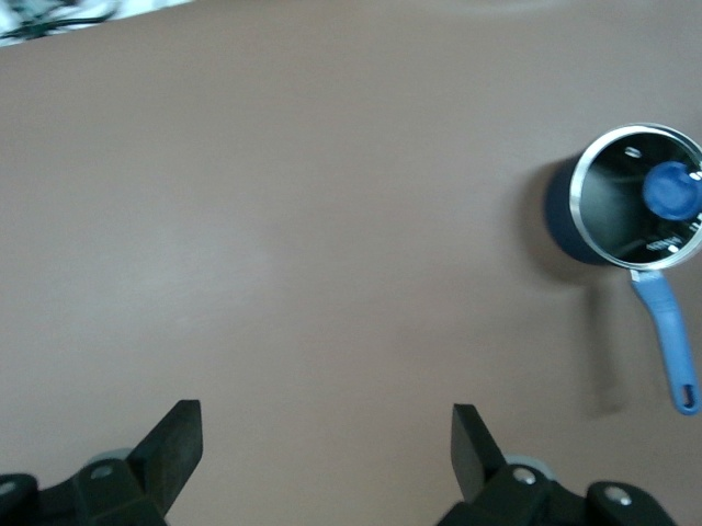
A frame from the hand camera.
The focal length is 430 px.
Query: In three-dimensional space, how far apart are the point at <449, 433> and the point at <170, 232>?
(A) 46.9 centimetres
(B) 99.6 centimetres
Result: A
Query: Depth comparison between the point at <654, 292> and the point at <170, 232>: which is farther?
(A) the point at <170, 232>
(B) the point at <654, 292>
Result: A
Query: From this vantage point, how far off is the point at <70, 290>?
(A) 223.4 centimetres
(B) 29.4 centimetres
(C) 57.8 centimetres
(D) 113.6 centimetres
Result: C
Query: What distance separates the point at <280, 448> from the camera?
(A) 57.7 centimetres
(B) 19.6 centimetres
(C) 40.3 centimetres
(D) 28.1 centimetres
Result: A
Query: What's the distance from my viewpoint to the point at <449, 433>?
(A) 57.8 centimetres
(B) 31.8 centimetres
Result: A
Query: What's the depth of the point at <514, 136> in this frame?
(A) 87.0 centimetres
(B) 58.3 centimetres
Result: B
